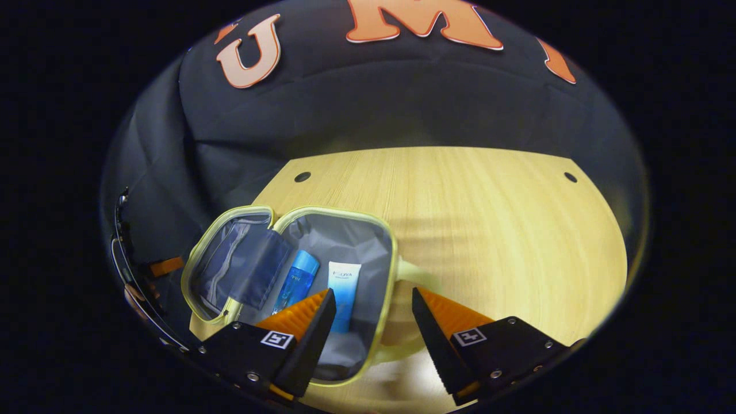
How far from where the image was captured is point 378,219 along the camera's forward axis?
27.3cm

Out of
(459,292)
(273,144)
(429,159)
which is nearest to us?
(459,292)

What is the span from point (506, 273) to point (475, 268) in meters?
0.060

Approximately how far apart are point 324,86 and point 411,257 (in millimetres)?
494

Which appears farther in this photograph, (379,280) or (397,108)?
(397,108)

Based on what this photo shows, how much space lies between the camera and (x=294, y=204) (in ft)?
1.503

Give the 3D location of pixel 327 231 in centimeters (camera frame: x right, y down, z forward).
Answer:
(-8.3, 4.1, 33.7)

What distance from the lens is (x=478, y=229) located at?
30.6 centimetres

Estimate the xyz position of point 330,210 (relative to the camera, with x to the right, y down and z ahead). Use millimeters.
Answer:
(-71, -2, 311)

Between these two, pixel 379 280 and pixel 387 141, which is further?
pixel 387 141

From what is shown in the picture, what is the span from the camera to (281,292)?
9.41 inches

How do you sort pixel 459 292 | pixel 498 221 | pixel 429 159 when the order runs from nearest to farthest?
pixel 459 292 < pixel 498 221 < pixel 429 159

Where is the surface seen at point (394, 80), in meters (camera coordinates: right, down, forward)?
(0.052, -0.353, 0.331)

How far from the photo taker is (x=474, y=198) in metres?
0.360

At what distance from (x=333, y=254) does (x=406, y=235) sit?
137 millimetres

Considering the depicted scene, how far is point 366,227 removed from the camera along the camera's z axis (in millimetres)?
293

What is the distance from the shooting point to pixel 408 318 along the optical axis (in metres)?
0.220

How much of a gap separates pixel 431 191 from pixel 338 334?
14.17 inches

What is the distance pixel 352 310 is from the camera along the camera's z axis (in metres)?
0.229

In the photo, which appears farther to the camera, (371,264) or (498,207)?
(498,207)

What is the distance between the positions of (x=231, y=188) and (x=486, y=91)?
1024mm

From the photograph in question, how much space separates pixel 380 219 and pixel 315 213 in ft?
0.411

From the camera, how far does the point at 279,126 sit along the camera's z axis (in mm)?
486
